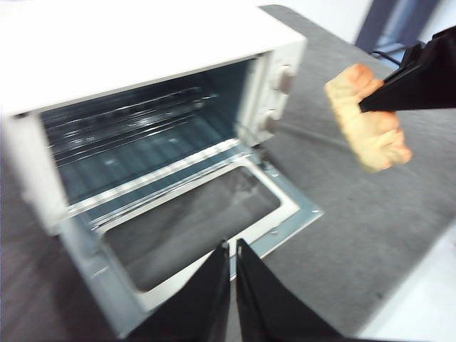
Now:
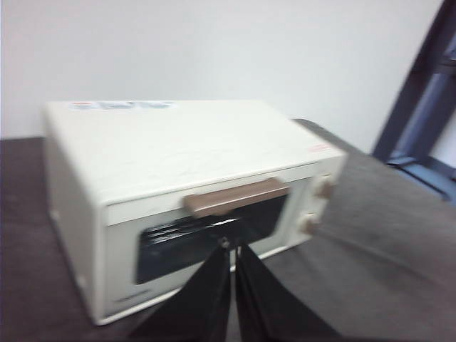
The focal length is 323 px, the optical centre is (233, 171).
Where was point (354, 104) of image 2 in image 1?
out of view
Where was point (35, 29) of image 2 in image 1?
out of view
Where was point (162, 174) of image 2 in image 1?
[78, 75]
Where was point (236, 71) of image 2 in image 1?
out of view
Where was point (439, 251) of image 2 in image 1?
[407, 138]
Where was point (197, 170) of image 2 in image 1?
[122, 67]
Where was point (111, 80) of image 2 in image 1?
out of view
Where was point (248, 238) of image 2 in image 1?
[203, 140]
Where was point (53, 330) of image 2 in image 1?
[9, 244]
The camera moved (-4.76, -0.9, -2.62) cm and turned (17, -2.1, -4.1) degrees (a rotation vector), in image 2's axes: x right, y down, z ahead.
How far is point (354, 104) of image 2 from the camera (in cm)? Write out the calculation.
Same point in image 1: out of view, so can't triangulate
Depth ≈ 138.3 cm
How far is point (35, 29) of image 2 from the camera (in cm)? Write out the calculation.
Same point in image 1: out of view, so can't triangulate
Depth ≈ 57.6 cm
